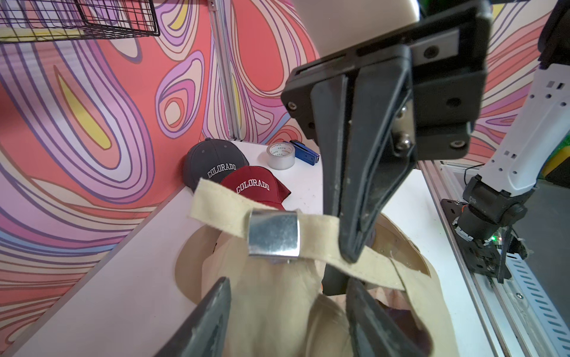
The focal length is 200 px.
1. whats closer to the camera the silver buckle or the tape roll
Answer in JSON.
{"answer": "silver buckle"}
2. What gripper opening do I need for the silver buckle in m? Answer in JSON.
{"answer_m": 0.022}
3. How wide must the gripper open to fit around the tape roll in m? Answer in JSON.
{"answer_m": 0.088}
4. Where along the depth axis is the red cap, counting from the camera in m? Answer in JSON.
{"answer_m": 0.466}
